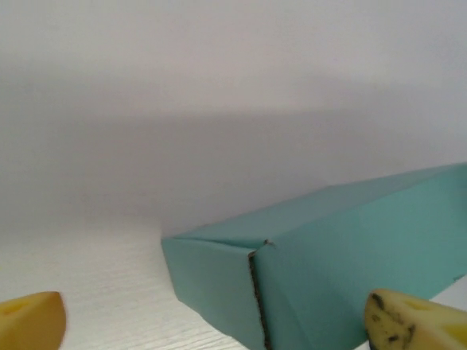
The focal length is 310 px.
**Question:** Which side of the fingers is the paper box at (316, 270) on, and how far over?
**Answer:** Lining my fingers up with the paper box at (316, 270) takes a sideways move of 3.2 centimetres to the right.

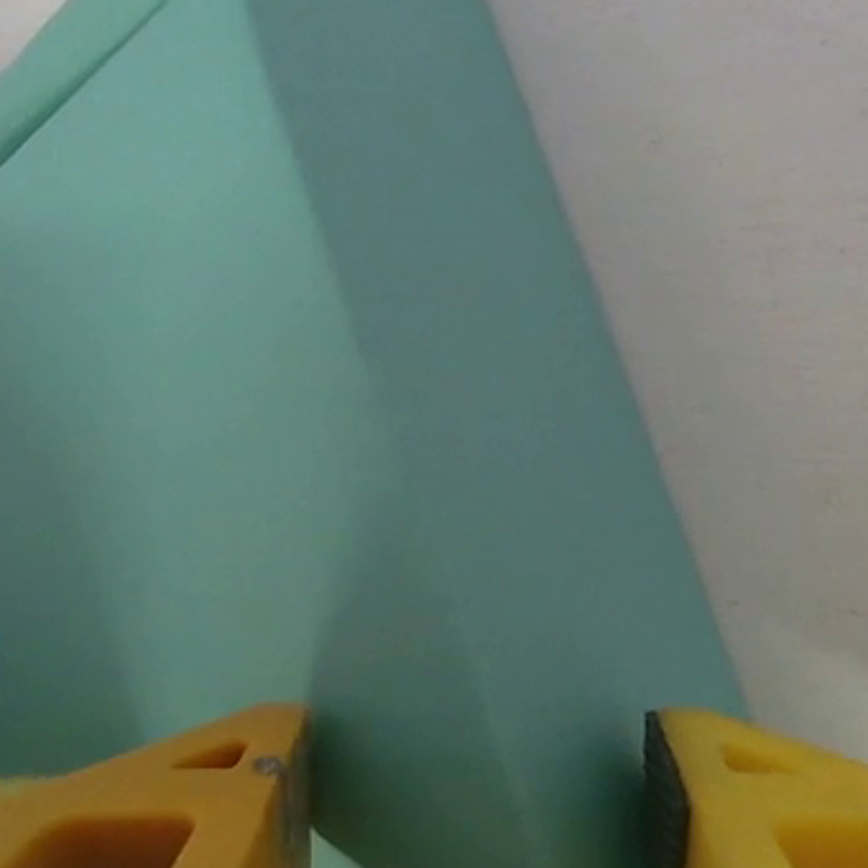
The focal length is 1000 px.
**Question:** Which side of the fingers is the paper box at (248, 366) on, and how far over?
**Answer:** Lining my fingers up with the paper box at (248, 366) takes a sideways move of 2.3 centimetres to the left.

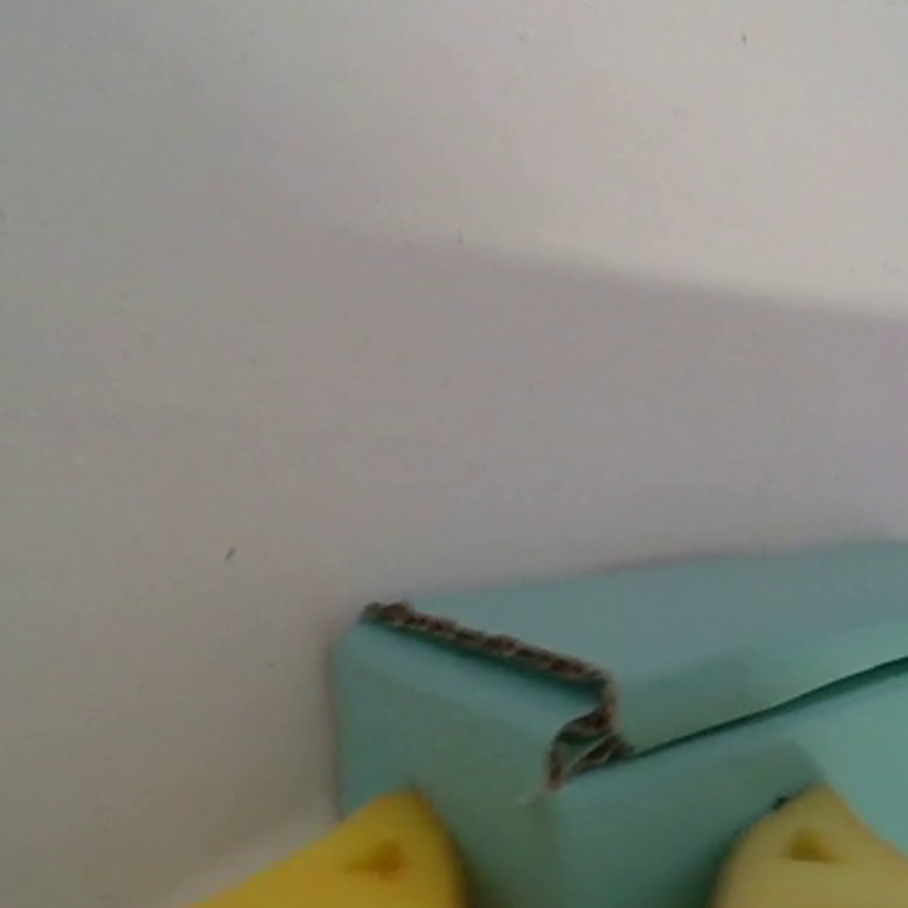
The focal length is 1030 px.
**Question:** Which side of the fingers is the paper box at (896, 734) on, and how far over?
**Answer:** Lining my fingers up with the paper box at (896, 734) takes a sideways move of 2.9 centimetres to the right.

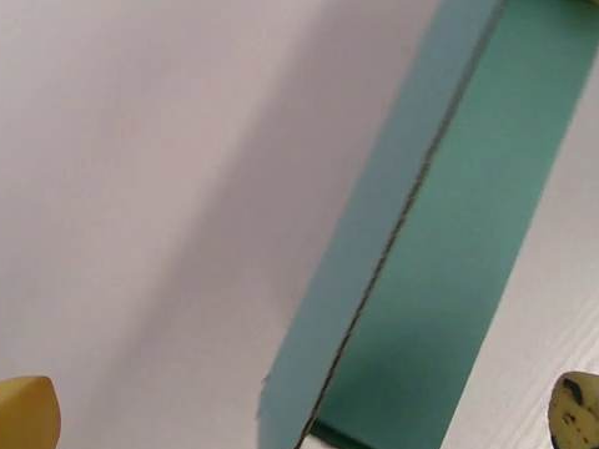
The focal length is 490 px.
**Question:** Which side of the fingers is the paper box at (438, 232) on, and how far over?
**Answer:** Lining my fingers up with the paper box at (438, 232) takes a sideways move of 4.0 centimetres to the right.

